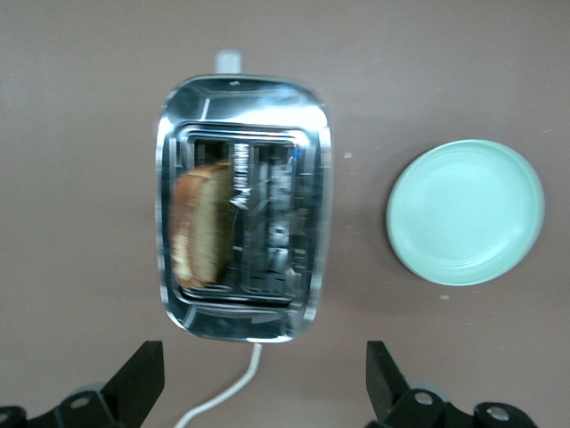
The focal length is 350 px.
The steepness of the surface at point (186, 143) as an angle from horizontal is 11 deg.
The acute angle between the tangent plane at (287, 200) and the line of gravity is 75 deg.
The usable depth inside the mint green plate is 0.015 meters.
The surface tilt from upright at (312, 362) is 90 deg.
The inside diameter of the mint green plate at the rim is 0.188 meters.
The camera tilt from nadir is 11 deg.
